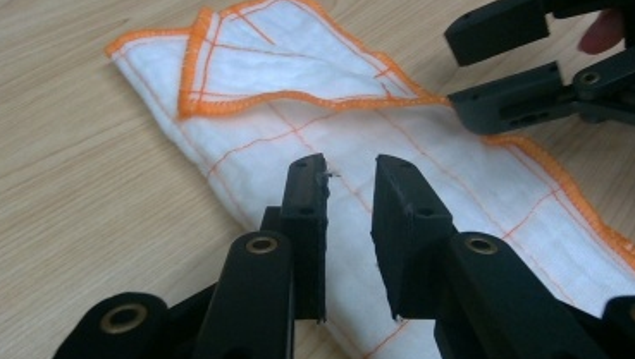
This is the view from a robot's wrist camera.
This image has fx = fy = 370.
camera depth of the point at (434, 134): 0.188 meters
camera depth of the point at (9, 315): 0.136 meters
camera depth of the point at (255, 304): 0.056 meters
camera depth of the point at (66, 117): 0.183 meters
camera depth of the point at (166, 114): 0.179 meters
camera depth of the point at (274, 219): 0.088 meters
